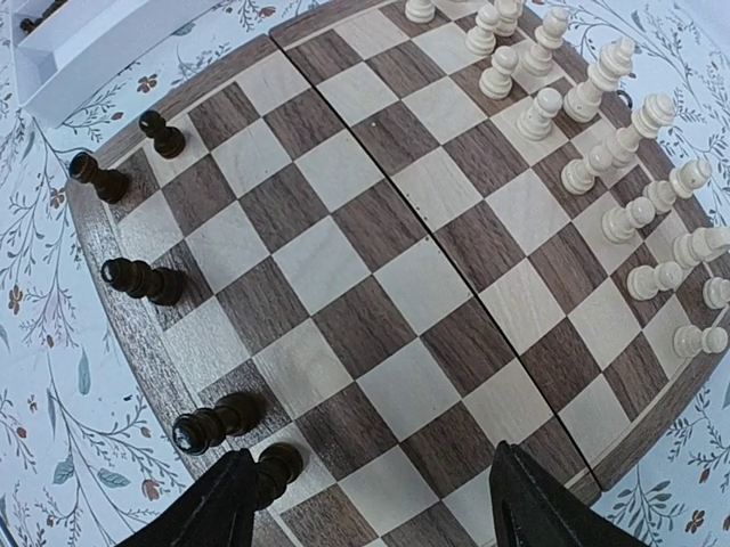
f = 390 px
**Question:** Which is at less depth: the spot at pixel column 283, row 54 or the spot at pixel column 459, row 372?
**Answer:** The spot at pixel column 459, row 372.

**Question:** Determine whether the spot at pixel column 648, row 479 is positioned at a distance of less than 0.08 m from the camera.
**Answer:** No.

**Question:** Compute the depth of the spot at pixel column 281, row 429 in camera coordinates.
**Answer:** Around 0.143 m.

